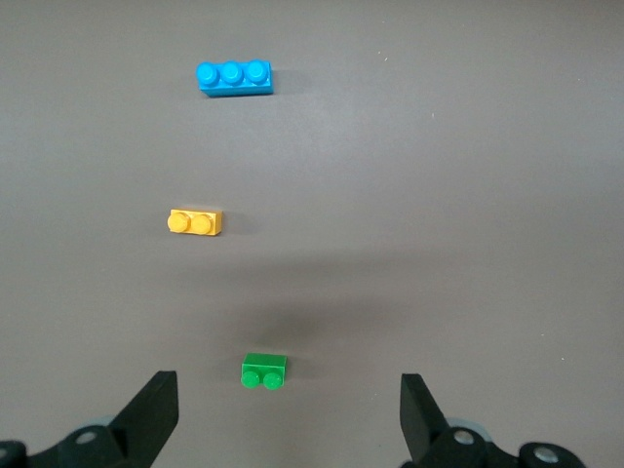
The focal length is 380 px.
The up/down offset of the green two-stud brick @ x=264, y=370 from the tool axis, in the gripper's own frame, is 16.8 cm down.
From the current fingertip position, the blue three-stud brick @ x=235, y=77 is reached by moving 9.2 cm to the left, 23.9 cm up and 33.9 cm forward.
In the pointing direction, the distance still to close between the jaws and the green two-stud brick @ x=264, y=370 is 38.1 cm.
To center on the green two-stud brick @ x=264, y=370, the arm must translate left.
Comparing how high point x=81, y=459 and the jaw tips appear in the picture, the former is lower.
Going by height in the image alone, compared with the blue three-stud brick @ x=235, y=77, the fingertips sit lower.
